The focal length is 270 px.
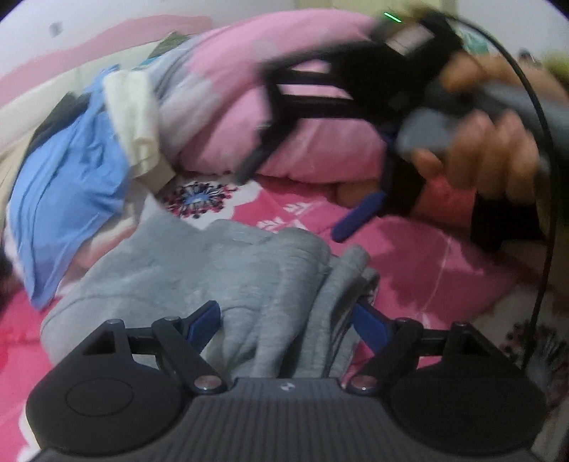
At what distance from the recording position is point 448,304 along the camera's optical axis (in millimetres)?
215

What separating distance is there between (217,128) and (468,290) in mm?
398

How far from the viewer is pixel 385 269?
0.265 meters

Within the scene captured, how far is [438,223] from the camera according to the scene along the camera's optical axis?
1.011ft

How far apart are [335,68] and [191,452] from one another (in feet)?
0.512

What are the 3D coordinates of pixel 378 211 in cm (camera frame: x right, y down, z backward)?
(7.7, -2.8, -21.4)

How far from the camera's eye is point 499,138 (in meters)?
0.083

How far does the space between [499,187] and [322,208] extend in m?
0.257

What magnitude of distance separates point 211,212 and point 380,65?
30.7cm

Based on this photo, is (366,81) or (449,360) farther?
(366,81)

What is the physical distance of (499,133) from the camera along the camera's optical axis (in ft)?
0.271

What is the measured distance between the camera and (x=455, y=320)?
0.653ft

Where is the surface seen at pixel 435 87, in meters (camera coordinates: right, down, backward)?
(0.083, -0.088, -0.113)

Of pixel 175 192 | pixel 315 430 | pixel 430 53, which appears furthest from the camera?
pixel 175 192

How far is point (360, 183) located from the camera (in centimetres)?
34.9

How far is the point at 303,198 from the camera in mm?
367

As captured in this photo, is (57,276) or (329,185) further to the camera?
(329,185)

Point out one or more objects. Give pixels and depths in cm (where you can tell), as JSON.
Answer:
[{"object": "pink bedspread", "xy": [427, 263], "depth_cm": 26.3}, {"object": "grey garment", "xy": [221, 270]}, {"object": "pink duvet", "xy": [320, 145], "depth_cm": 30.5}]
